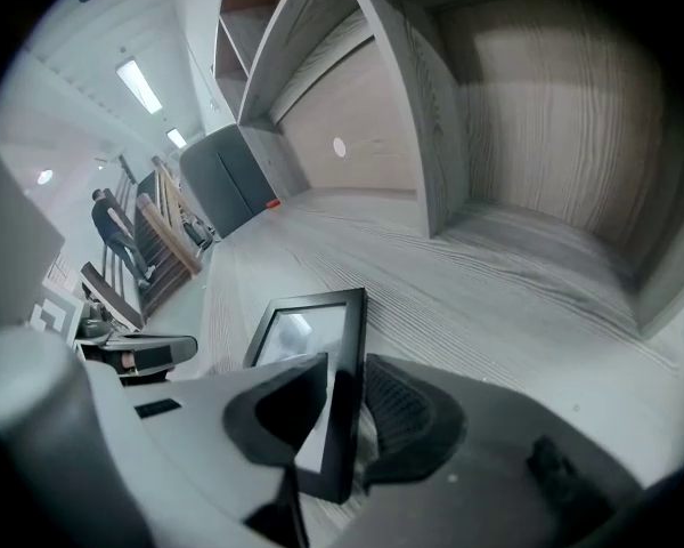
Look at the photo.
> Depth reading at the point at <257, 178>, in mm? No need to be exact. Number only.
668
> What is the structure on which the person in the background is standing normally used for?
Moving between floors.
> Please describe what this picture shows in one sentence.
A gripper is positioned around a black-framed rectangular object on a light wood-grain surface with shelving compartments, while a person stands on a staircase in the background.
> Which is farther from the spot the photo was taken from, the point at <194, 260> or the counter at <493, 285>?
point at <194, 260>
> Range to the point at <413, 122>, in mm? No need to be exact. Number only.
110
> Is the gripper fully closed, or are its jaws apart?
Its jaws are apart.
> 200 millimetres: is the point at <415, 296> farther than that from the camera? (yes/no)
No
